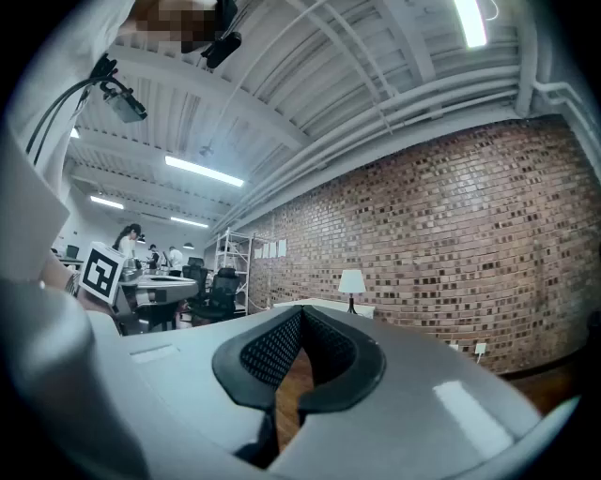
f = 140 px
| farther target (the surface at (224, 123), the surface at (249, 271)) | The surface at (249, 271) |
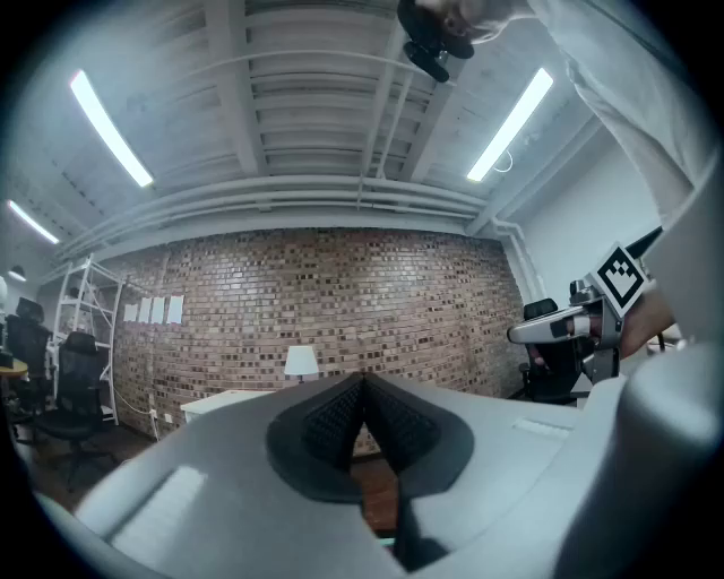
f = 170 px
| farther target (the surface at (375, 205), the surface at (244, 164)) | The surface at (375, 205) |
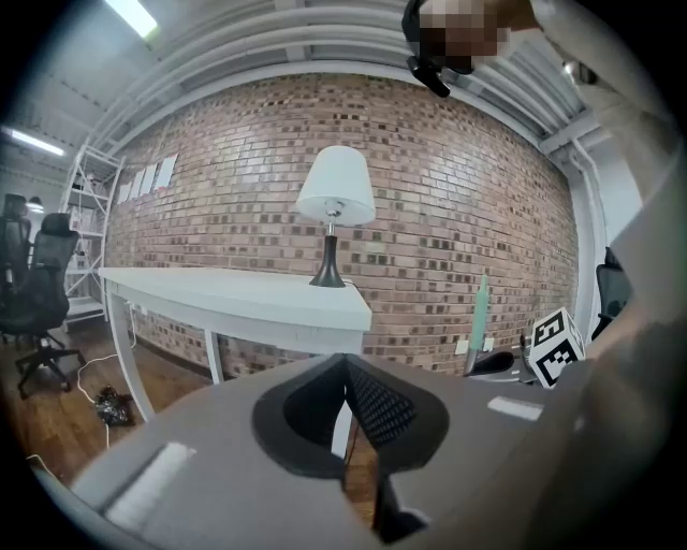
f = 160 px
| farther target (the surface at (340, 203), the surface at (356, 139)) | The surface at (356, 139) |
